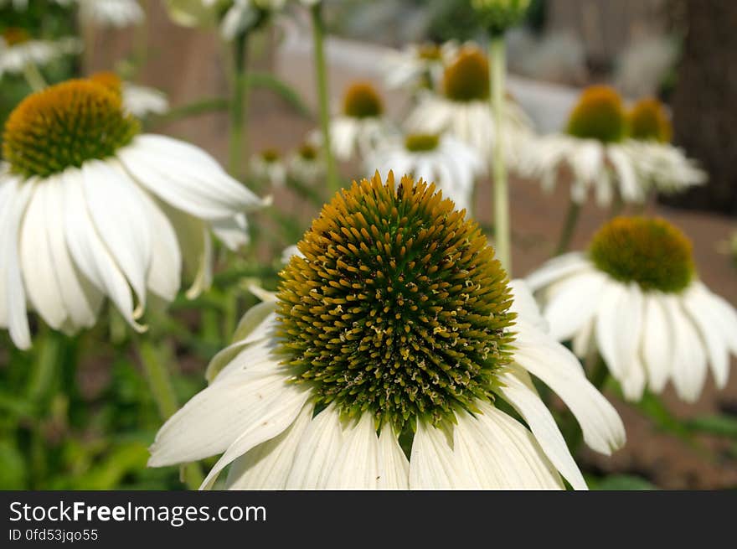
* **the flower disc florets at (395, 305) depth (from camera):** 16.8 centimeters
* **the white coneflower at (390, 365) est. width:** 6.6 centimeters
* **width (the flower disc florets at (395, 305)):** 3.7 centimeters
